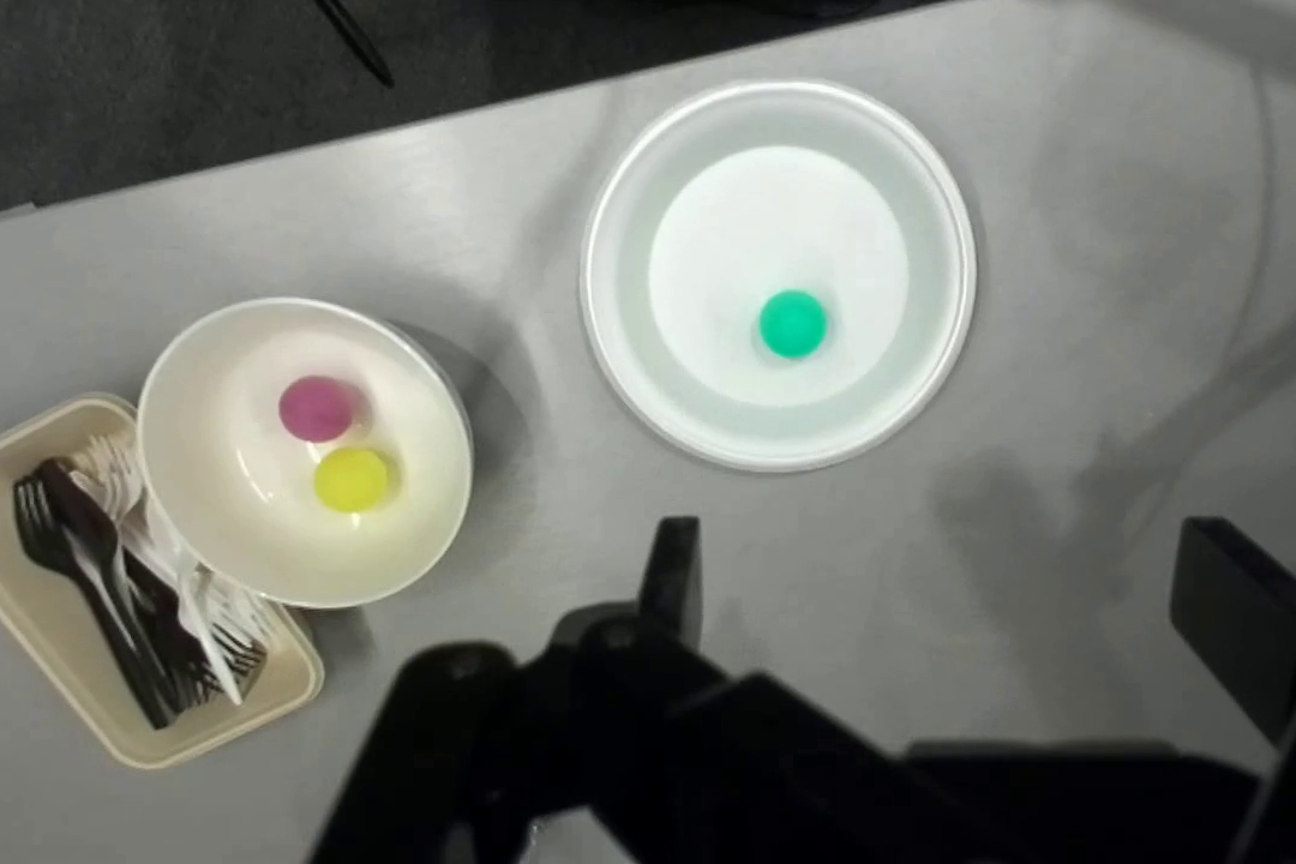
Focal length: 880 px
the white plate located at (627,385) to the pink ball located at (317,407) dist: 17.5 centimetres
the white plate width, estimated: 22.5 centimetres
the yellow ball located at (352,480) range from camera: 51.7 centimetres
